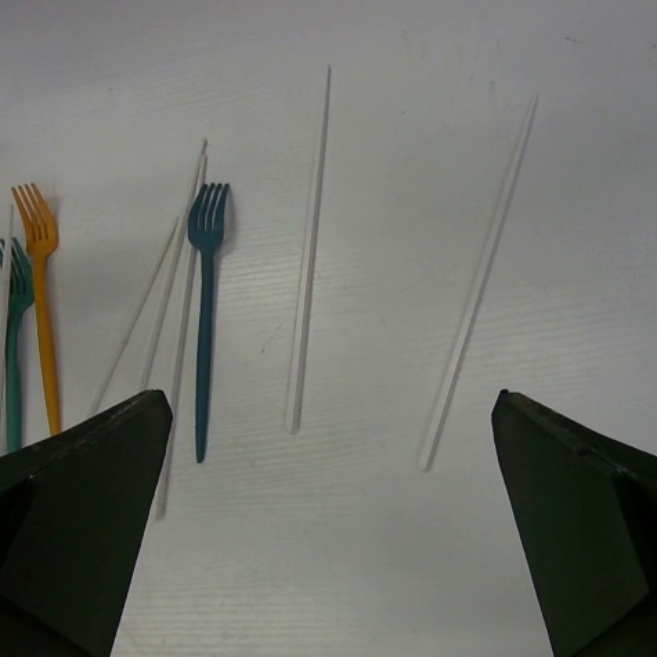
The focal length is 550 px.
From the camera's view, is it untrue that the blue fork at (x=208, y=212) is not to the left of the teal fork at (x=20, y=273)?
no

Which way should the orange fork at (x=42, y=231) be pushed to move it toward the nearest side edge of the photo, right or left?
left

To find the orange fork at (x=42, y=231) in a copy of this photo rotated 180 degrees, should you look on the left or right?
right

If the image were rotated 90 degrees counterclockwise, would the teal fork at (x=20, y=273) be above or below the blue fork at (x=208, y=212)?
below

